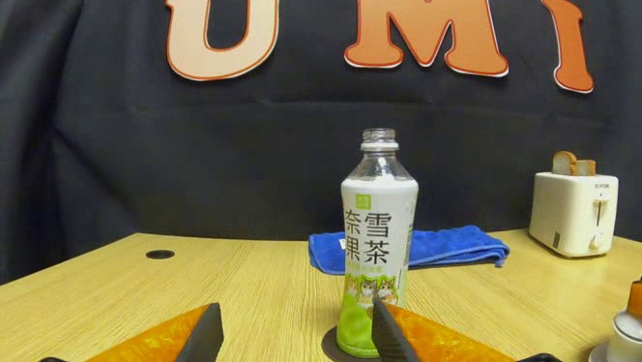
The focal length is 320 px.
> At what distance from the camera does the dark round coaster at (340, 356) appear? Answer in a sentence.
The dark round coaster at (340, 356) lies at roughly 239 millimeters from the camera.
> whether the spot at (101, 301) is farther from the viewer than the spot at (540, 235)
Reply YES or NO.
NO.
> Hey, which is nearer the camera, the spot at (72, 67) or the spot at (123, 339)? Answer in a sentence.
From the camera's viewpoint, the closer of the spot at (72, 67) and the spot at (123, 339) is the spot at (123, 339).
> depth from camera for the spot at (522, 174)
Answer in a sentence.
The range from the camera to the spot at (522, 174) is 629 millimeters.
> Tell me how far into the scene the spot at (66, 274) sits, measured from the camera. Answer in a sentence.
By my estimate, the spot at (66, 274) is 347 millimeters from the camera.
